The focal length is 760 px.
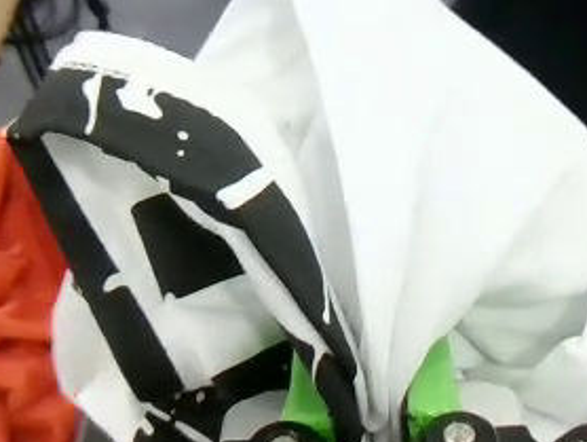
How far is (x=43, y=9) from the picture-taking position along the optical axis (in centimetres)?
186.5

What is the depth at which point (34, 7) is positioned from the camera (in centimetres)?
186.8

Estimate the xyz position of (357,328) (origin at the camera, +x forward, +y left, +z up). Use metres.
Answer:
(0.115, -0.009, -0.016)

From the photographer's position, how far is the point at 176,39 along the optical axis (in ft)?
6.056

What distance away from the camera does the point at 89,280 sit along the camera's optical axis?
0.448ft

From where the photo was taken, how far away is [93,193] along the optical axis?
134mm

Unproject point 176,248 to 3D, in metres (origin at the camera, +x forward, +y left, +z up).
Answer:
(0.134, 0.021, -0.005)

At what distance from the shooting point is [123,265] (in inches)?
5.34

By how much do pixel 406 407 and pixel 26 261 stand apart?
0.485 metres

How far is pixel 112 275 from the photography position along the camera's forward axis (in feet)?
0.446

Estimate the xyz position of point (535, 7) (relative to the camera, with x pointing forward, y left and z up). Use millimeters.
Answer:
(670, -222, 197)

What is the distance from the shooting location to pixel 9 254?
534 millimetres

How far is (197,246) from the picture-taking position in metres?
0.134
